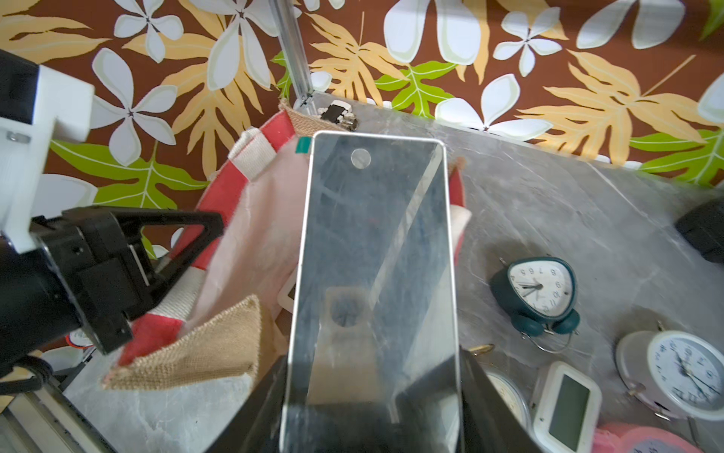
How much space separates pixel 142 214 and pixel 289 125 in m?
0.14

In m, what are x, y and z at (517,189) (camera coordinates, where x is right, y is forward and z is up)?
(0.287, 0.463, 0.061)

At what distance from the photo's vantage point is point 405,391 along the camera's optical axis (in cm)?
7.7

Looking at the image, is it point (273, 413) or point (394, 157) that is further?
point (394, 157)

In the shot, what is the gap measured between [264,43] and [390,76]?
286 millimetres

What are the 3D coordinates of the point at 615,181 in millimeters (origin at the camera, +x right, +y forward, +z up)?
(457, 453, 74)

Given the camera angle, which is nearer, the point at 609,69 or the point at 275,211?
the point at 275,211

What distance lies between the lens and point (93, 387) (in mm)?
368

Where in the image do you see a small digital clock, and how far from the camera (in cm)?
[563,400], 28.8 cm

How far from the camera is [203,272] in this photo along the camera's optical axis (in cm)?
20.7

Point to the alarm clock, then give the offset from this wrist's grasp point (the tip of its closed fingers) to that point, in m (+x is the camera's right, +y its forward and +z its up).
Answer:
(372, 255), offset (0.004, -0.010, 0.041)

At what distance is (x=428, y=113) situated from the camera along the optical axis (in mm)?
601

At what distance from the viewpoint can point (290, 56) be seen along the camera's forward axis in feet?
2.03

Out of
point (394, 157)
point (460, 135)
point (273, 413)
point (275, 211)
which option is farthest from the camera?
point (460, 135)

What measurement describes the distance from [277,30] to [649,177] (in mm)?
793

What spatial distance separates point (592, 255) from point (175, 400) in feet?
2.12

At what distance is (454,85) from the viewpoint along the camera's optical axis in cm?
52.4

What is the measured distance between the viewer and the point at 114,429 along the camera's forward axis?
34.0 cm

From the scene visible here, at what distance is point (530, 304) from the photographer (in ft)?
1.09
